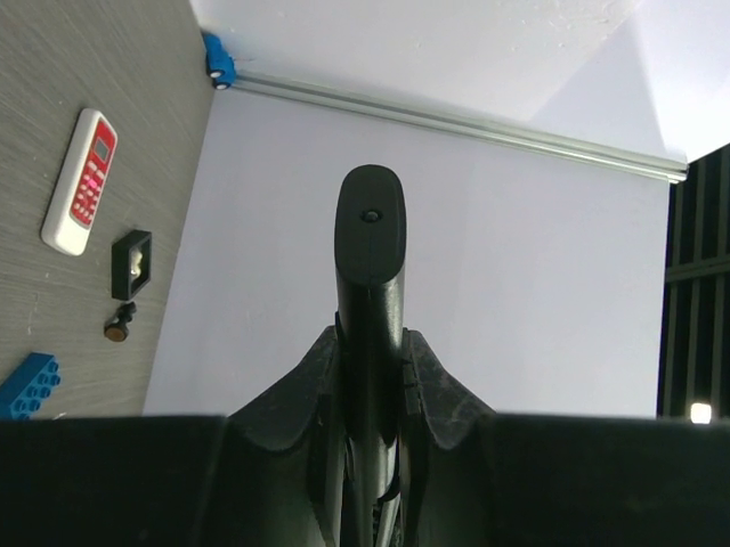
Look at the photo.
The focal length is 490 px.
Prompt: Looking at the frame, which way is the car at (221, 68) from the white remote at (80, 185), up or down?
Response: Up

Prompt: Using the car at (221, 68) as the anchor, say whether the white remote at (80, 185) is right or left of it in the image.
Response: Left

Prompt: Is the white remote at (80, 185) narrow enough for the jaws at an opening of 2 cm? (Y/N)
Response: N

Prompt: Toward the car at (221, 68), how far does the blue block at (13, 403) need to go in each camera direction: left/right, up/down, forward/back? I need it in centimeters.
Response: 3.6 cm right, 44.7 cm up, 42.0 cm forward

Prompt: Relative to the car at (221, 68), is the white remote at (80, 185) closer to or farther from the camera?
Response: Closer

